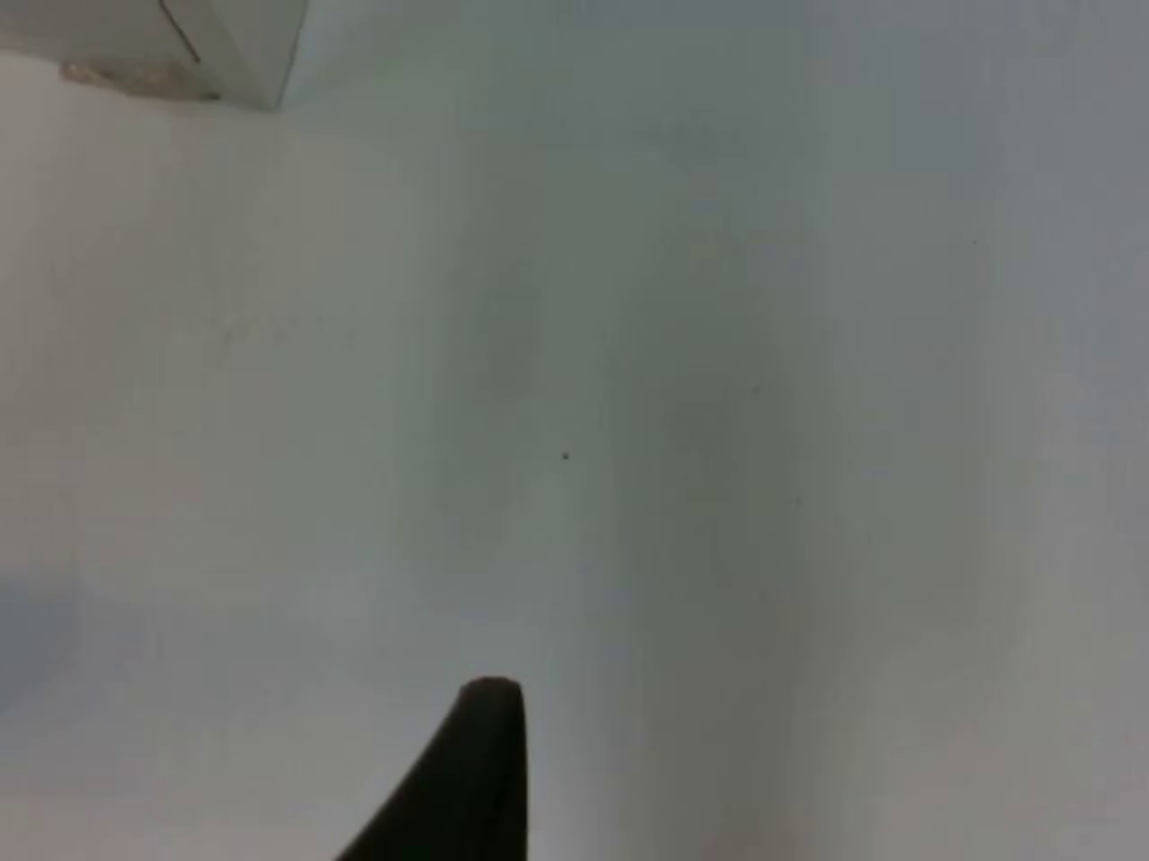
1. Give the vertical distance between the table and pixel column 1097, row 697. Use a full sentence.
Relative to the table, the height of pixel column 1097, row 697 is 0.0 cm.
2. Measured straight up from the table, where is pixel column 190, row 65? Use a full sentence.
Pixel column 190, row 65 is 3.3 cm above the table.
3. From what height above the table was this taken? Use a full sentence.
The lens's height over the table is 33.2 cm.
